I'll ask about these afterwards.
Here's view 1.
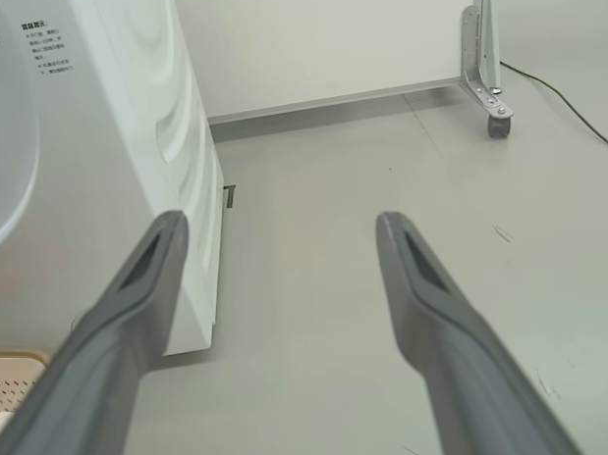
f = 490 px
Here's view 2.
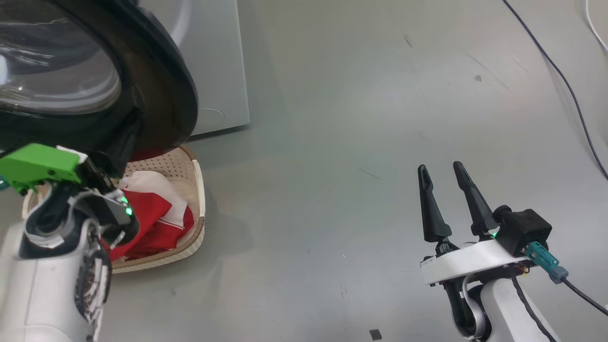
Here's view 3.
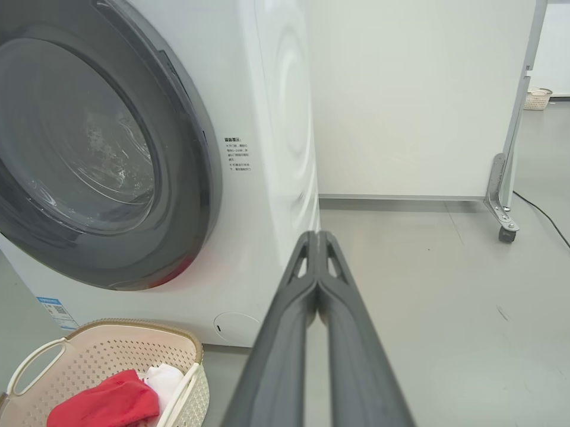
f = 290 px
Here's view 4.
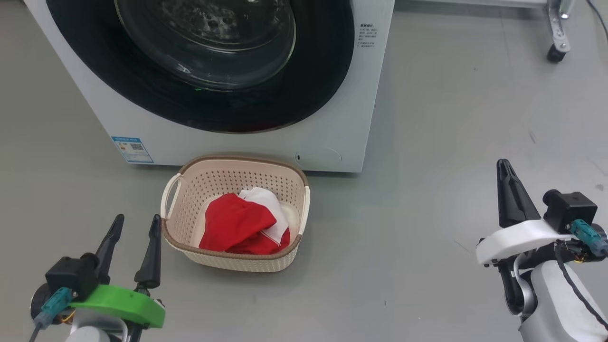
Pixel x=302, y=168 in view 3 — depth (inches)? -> 23.7 inches
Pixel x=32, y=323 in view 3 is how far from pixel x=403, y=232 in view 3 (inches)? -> 43.0 inches
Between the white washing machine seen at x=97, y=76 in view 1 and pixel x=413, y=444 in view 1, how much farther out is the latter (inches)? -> 4.8 inches
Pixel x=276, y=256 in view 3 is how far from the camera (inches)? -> 18.0 inches
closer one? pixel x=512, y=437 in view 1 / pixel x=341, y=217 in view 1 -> pixel x=512, y=437 in view 1
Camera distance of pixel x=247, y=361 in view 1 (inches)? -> 24.9 inches
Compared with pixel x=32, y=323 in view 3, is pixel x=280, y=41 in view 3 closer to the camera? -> yes
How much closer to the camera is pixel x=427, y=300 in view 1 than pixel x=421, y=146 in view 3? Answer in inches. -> 31.0 inches
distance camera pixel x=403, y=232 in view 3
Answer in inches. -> 36.7 inches
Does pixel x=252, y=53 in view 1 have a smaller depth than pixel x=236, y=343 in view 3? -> no
